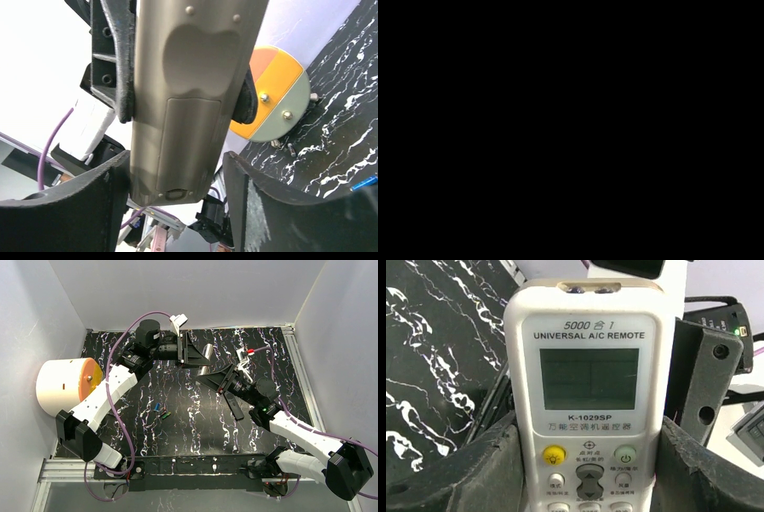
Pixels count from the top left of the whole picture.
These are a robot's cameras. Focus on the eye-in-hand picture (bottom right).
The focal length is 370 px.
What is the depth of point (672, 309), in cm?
10.7
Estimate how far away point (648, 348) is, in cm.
11.0
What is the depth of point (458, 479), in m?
0.08
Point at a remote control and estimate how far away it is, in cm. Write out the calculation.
Location: (588, 377)
Edges: (518, 420), (662, 420)
Apparent span = 662 − 518 = 144 px
Actual span ≈ 4.8 cm
Depth = focal length × actual span ÷ apparent span = 370 × 4.8 ÷ 144 = 12.3 cm
